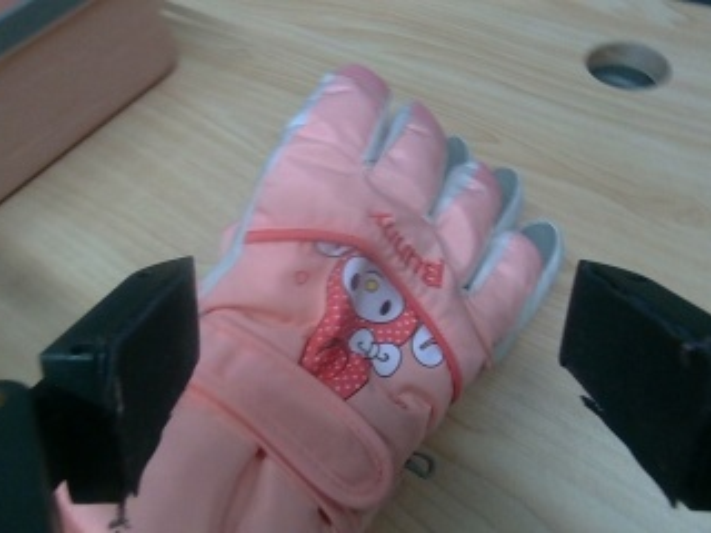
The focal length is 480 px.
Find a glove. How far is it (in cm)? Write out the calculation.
Location: (376, 283)
Opposite edges: (212, 275), (436, 424)
Span in pixels = √((436 − 212)² + (424 − 275)²) = 269 px
Actual span ≈ 8.3 cm
Distance = focal length × actual span / span in pixels = 480 × 8.3 / 269 = 14.8 cm
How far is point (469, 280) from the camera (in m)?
0.182
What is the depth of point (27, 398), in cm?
6.1
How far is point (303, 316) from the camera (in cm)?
14.3
